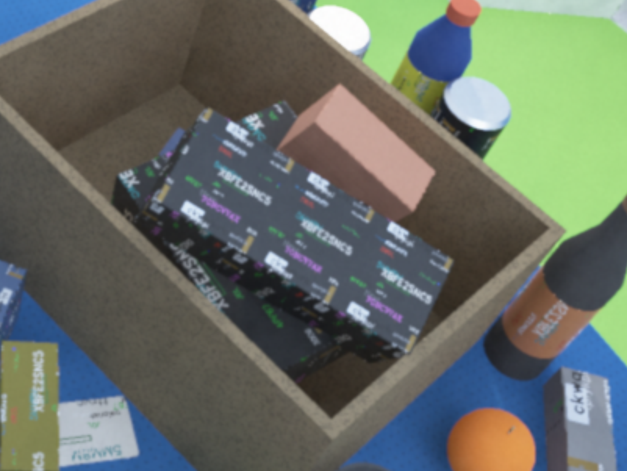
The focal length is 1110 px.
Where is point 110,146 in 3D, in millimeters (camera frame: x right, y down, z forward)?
(-194, -86, 1047)

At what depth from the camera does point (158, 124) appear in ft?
3.55

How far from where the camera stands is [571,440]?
3.157 feet

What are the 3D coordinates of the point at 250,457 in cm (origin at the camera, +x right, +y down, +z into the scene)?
(-4.6, 16.2, 80.7)

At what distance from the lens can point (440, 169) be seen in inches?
37.73

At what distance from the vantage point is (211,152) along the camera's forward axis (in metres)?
0.77

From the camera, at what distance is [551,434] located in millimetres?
992

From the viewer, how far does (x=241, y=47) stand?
3.421ft

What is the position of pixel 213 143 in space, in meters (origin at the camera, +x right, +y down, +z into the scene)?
(-0.069, -0.064, 0.768)

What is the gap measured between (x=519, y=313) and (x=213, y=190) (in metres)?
0.35

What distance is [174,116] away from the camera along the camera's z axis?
1.10 meters

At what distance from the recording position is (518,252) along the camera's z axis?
947 millimetres

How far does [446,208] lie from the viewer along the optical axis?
3.198 ft
